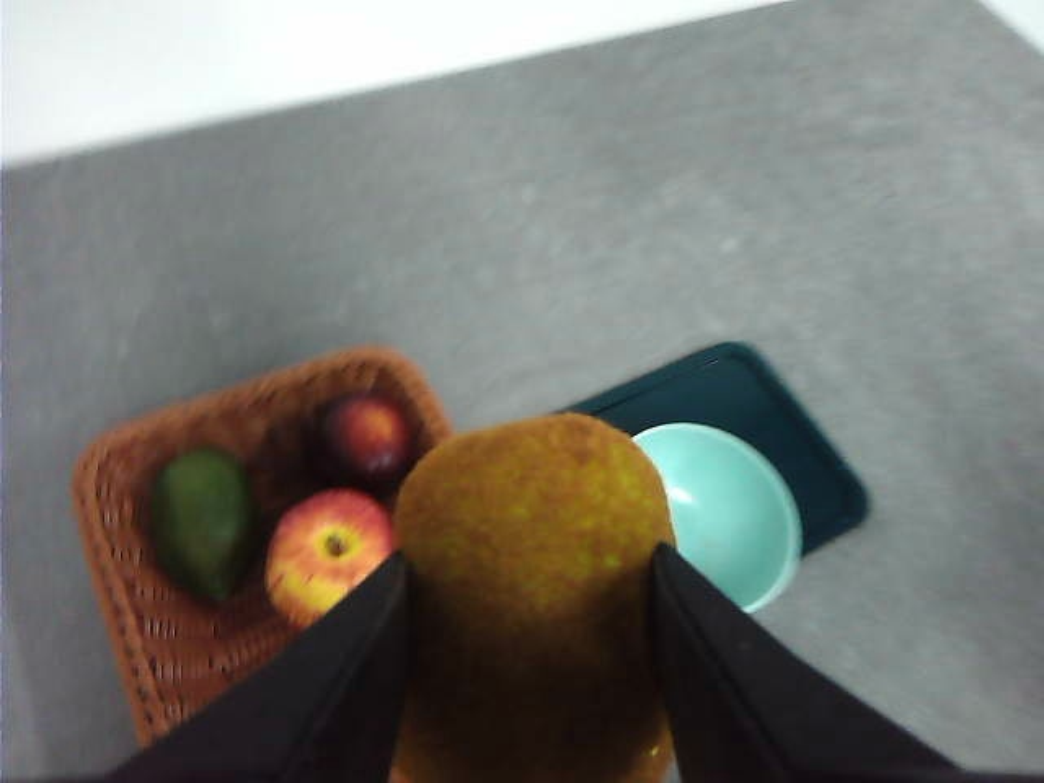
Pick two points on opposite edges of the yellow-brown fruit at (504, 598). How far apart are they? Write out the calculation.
Physical size ≈ 3.5 cm
Edges: (416, 598), (645, 598)
Apparent size = 645 - 416 = 229 px
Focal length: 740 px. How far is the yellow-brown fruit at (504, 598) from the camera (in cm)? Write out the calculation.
Distance = focal length * physical size / apparent size = 740 * 3.5 / 229 = 11.3 cm
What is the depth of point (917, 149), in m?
0.751
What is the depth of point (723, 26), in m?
0.807
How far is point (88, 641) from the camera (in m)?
0.413
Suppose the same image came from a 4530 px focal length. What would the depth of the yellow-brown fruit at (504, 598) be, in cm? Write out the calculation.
Distance = focal length * physical size / apparent size = 4530 * 3.5 / 229 = 69.2 cm
